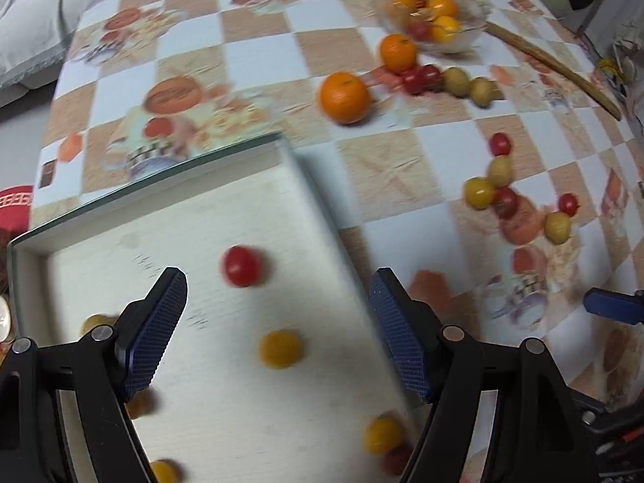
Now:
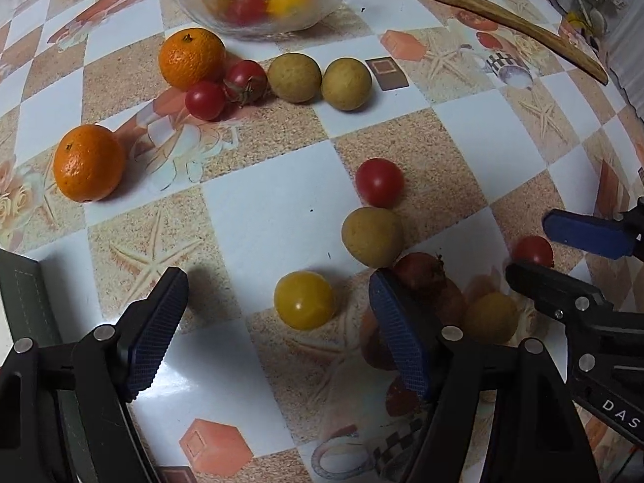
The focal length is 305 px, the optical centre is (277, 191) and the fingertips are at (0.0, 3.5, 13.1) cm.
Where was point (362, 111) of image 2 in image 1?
[486, 108]
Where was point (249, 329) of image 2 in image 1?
[448, 209]
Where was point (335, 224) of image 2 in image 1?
[481, 162]
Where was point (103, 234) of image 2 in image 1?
[349, 147]
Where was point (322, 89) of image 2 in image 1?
[471, 92]
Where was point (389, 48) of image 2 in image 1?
[494, 75]
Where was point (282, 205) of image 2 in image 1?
[457, 148]
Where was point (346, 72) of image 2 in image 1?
[484, 85]
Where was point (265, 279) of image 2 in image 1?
[454, 183]
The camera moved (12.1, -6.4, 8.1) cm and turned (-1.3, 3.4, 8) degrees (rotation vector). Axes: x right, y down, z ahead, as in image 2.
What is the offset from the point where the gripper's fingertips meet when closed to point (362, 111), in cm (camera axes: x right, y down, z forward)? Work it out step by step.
Match in image 1: (486, 108)
Lens distortion: too large to triangulate
Estimated depth ≈ 15.3 cm
Right of the camera ≈ 4.5 cm
Down from the camera ≈ -4.2 cm
Offset = (right, down, depth) - fingertips = (4.5, -4.2, 15.3) - (0.0, 3.5, 13.1) = (4.5, -7.7, 2.2) cm
Would the fingertips close on that exact spot? no
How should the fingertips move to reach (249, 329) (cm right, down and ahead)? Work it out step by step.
Match in image 1: (448, 209)
Lens distortion: too large to triangulate
Estimated depth ≈ 11.6 cm
Right of the camera ≈ -1.2 cm
Down from the camera ≈ 5.7 cm
Offset = (right, down, depth) - fingertips = (-1.2, 5.7, 11.6) - (0.0, 3.5, 13.1) = (-1.2, 2.2, -1.5) cm
Would the fingertips close on that exact spot? maybe
